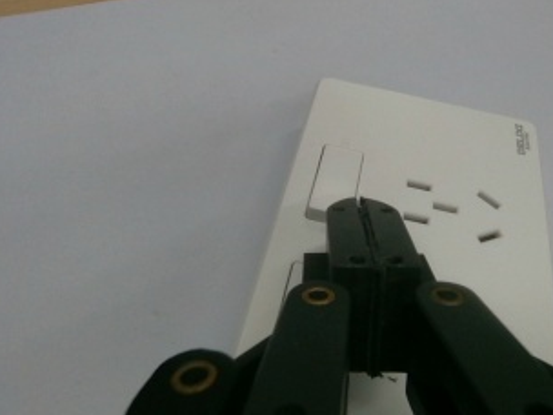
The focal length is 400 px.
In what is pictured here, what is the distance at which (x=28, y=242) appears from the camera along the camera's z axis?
14.4 cm

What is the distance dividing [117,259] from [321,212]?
0.07 m

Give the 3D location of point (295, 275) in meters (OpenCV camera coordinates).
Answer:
(0.005, 0.019, 0.108)

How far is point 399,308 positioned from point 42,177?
142 millimetres

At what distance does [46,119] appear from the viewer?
0.17 metres

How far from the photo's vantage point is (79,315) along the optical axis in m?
0.13

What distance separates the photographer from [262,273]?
11.1 centimetres

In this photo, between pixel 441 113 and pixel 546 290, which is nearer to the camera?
pixel 546 290

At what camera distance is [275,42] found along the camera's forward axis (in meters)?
0.20

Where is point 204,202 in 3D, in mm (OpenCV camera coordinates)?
(-26, -2, 152)

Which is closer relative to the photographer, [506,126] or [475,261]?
[475,261]

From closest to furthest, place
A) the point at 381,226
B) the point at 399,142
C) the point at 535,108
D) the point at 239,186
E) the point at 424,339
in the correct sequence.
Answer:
the point at 424,339
the point at 381,226
the point at 399,142
the point at 239,186
the point at 535,108

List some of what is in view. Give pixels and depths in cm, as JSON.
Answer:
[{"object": "white rocker switch", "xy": [335, 181], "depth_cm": 12.5}]

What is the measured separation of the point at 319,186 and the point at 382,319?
56 mm

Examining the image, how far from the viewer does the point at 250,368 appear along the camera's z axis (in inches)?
2.52

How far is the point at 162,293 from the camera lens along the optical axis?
13.4 cm

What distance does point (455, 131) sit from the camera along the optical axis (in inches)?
5.41

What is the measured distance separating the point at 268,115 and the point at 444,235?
0.09 metres
